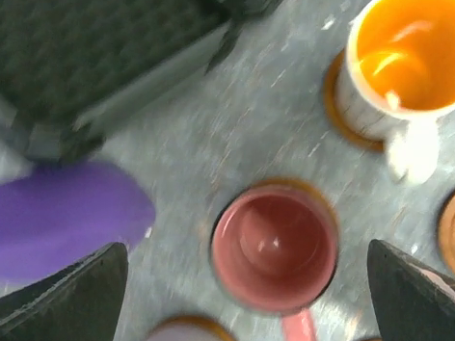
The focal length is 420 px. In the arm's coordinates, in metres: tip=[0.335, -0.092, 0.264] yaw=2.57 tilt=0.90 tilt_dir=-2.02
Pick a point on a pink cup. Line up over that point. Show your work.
Pink cup: pixel (276, 229)
Where the gripper would land: (287, 219)
Error right in the picture ≈ -0.011 m
Error up in the picture ≈ -0.008 m
Picture right, in the arm's axes = (cos(yaw), sin(yaw)) = (cos(2.57), sin(2.57)) = (-0.841, 0.541)
Picture up, in the arm's axes = (-sin(yaw), cos(yaw)) = (-0.541, -0.841)
Move = error right * picture right + error up * picture up = -0.011 * (-0.841, 0.541) + (-0.008) * (-0.541, -0.841) = (0.014, 0.001) m
Goal = tip + move = (0.335, -0.092) + (0.014, 0.001) = (0.349, -0.091) m
Length of the move = sqrt(0.014^2 + 0.001^2) = 0.014 m
Lined up already (within 0.02 m)? 0.014 < 0.02, so yes
